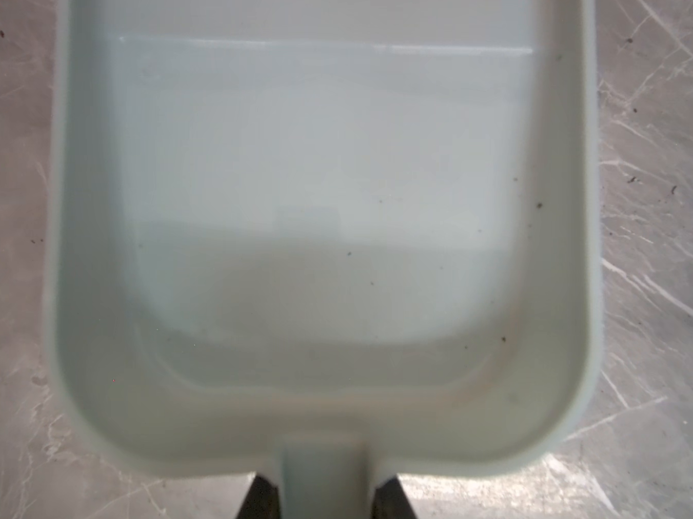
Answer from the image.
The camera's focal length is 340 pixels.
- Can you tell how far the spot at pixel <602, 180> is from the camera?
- It's roughly 19.7cm from the lens.
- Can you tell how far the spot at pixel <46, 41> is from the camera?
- It's roughly 19.4cm from the lens.
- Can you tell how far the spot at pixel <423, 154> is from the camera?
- It's roughly 18.6cm from the lens.
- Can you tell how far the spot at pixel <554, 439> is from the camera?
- It's roughly 18.9cm from the lens.
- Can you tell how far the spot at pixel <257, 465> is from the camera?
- It's roughly 14.8cm from the lens.
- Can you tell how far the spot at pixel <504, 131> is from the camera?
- It's roughly 19.6cm from the lens.
